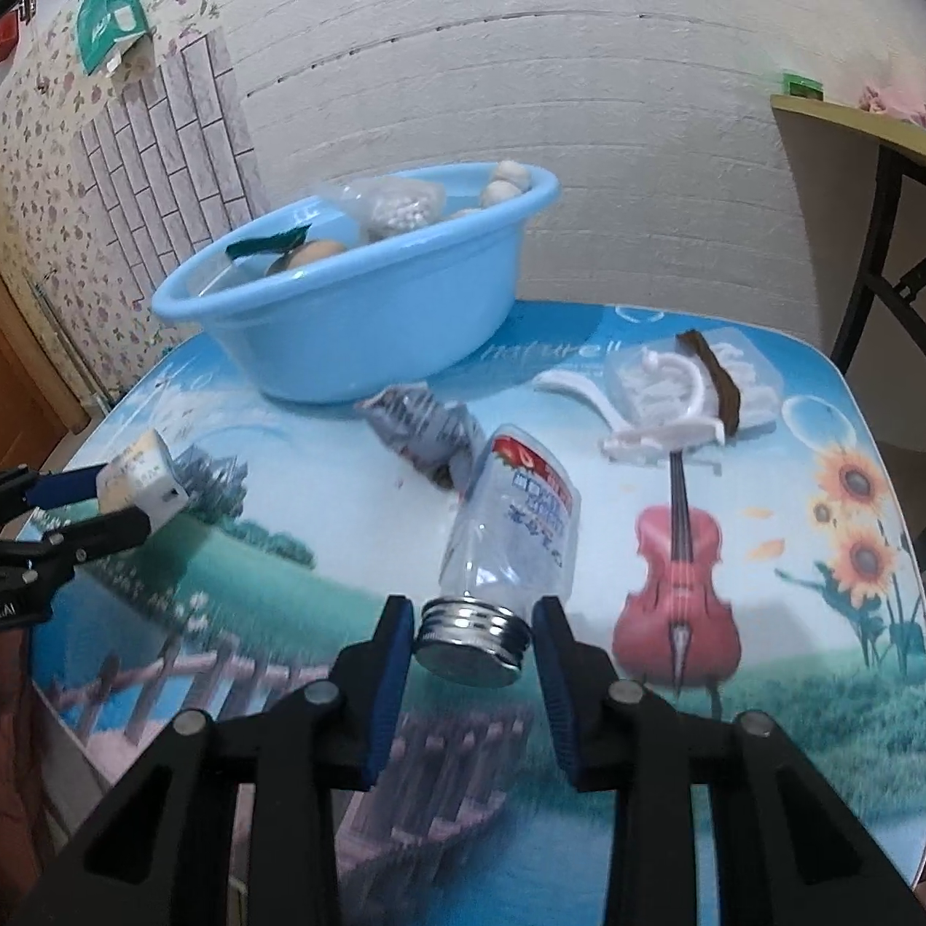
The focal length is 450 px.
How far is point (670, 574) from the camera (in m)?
0.15
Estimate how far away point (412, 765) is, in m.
0.12
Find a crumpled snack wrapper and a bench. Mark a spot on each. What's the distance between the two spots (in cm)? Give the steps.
Crumpled snack wrapper: pixel (427, 436), depth ≈ 16.9 cm
Bench: pixel (843, 452), depth ≈ 17.2 cm
Gap across the image ≈ 20.8 cm
Depth gap = 17.2 - 16.9 = 0.3 cm
Total distance = √(gap across the image² + depth gap²) = √(20.8² + 0.3²) = 20.8 cm
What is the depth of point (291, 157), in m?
0.60
